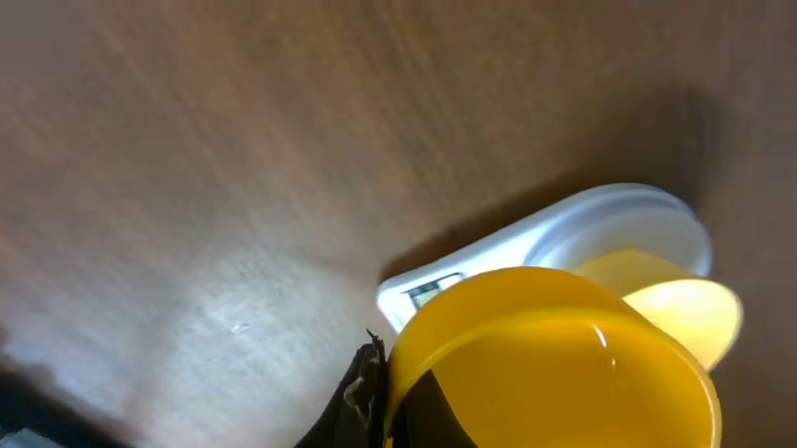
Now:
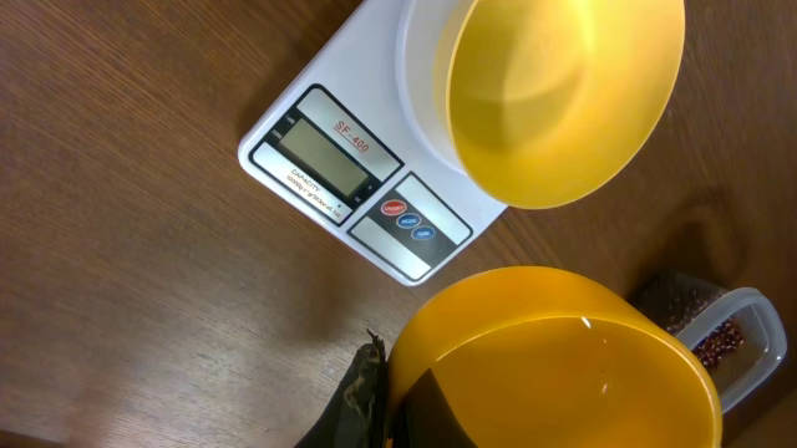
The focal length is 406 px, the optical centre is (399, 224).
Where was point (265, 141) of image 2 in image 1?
[406, 294]
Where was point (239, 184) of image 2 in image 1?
[366, 305]
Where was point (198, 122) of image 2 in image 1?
[361, 261]
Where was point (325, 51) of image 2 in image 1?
[477, 255]
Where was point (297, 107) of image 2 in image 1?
[439, 282]
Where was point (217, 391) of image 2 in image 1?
[270, 431]
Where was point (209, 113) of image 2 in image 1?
[372, 258]
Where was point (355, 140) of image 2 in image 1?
hidden
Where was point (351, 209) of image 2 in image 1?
hidden
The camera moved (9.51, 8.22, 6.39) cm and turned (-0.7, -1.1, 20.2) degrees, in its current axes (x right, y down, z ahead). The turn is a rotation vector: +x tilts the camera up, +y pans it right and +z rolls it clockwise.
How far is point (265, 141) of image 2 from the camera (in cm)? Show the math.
Match in image 1: (406, 294)
Lens distortion: small
Corrected for the turn = (406, 294) rotated by (0.7, 1.1, -20.2) degrees = (436, 281)
Shift in x = 436 − 265 = 171 px
Pixels from centre = 436 − 399 = 37 px
Depth = (focal length × move right − pixels from centre × move ahead) ÷ shift = (406 × 9.51 − 37 × 6.39) ÷ 171 = (3861.06 − 236.43) ÷ 171 = 3624.63 ÷ 171 = 21.2 cm
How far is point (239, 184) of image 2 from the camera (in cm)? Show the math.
Match in image 1: (366, 305)
Lens distortion: small
Corrected for the turn = (366, 305) rotated by (0.7, 1.1, -20.2) degrees = (403, 305)
Shift in x = 403 − 239 = 164 px
Pixels from centre = 403 − 399 = 4 px
Depth = (focal length × move right − pixels from centre × move ahead) ÷ shift = (406 × 9.51 − 4 × 6.39) ÷ 164 = (3861.06 − 25.56) ÷ 164 = 3835.5 ÷ 164 = 23.4 cm
